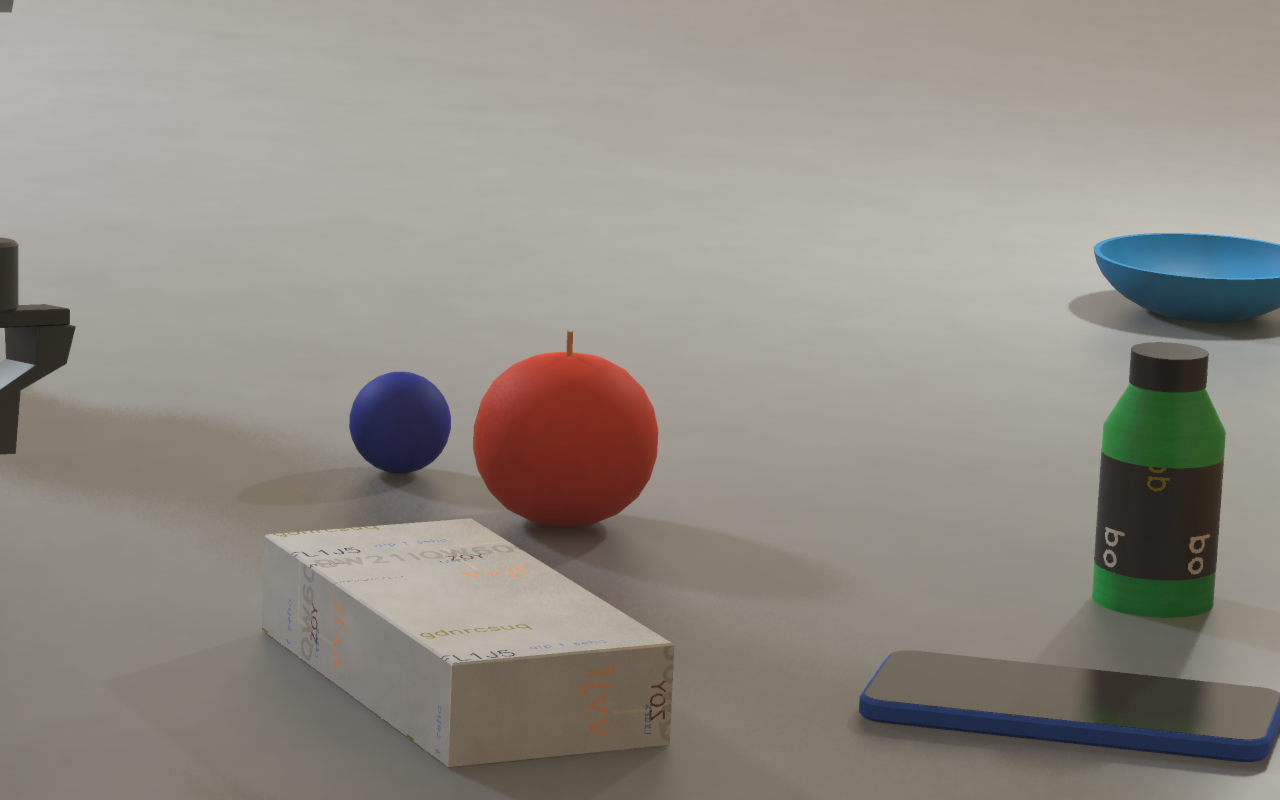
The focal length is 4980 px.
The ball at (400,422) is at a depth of 2.07 m.
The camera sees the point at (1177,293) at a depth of 2.43 m.
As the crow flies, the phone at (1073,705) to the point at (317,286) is 0.76 m.
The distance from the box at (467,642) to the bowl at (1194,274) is 0.88 m.
